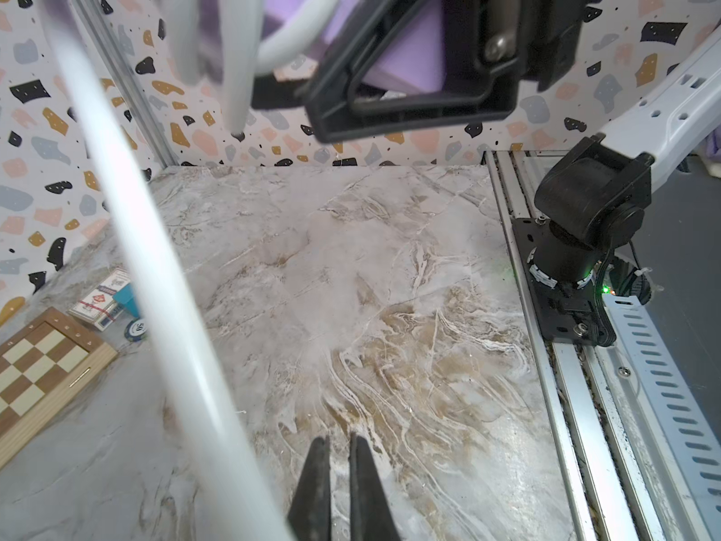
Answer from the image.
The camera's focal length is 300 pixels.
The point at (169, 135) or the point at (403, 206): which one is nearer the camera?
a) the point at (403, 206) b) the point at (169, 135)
a
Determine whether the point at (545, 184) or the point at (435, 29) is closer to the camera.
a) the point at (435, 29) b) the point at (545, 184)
a
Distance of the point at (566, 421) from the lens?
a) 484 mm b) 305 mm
b
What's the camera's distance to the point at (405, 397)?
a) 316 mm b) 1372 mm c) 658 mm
a
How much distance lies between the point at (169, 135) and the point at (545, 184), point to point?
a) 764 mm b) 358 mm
a
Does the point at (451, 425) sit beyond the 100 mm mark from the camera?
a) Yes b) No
a
